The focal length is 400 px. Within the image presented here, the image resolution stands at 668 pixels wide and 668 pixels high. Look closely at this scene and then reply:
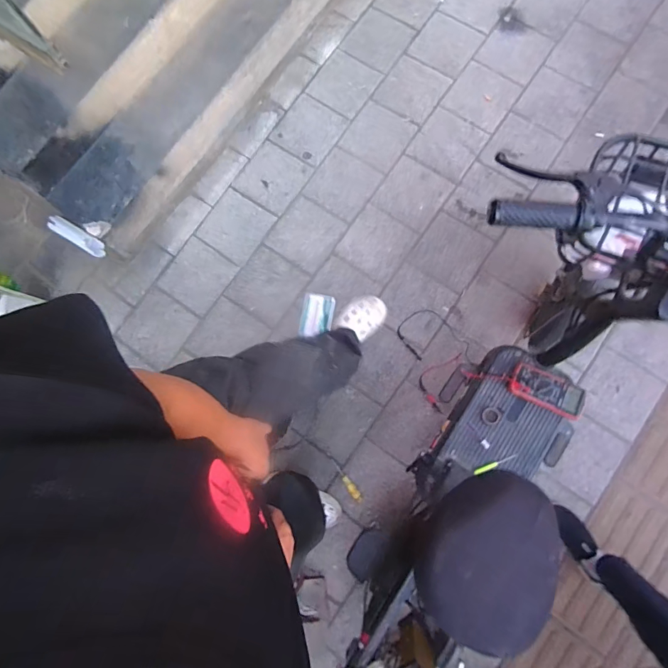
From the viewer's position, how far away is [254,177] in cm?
140.0

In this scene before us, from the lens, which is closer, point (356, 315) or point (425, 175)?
point (356, 315)

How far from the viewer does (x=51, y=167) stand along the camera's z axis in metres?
1.17

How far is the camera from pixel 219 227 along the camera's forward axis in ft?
4.53

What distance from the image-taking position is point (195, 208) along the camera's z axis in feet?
4.50

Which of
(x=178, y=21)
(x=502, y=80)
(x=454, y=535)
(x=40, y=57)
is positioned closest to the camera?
(x=454, y=535)

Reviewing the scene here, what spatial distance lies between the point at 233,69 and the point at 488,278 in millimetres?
1086

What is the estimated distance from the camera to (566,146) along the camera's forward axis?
1.41 meters

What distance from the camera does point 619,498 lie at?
131.5 centimetres

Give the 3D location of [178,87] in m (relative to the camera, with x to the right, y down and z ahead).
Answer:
(-0.501, -0.794, 1.280)

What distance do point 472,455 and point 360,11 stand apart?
1624mm

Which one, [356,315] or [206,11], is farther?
[206,11]

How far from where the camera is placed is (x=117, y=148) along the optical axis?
1232 millimetres

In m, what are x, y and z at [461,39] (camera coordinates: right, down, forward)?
(0.481, -1.110, 1.497)

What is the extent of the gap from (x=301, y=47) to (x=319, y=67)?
9.5cm

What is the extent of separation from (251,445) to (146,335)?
94.4cm

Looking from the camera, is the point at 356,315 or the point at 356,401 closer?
the point at 356,315

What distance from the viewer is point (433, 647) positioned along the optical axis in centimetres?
84.4

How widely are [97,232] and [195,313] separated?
38.0 cm

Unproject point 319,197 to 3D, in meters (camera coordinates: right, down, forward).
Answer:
(-0.051, -0.478, 1.396)

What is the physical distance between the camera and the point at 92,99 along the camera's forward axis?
46.08 inches

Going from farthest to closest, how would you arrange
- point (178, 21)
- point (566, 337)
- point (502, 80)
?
point (502, 80) → point (178, 21) → point (566, 337)

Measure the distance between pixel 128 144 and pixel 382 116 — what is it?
860 mm
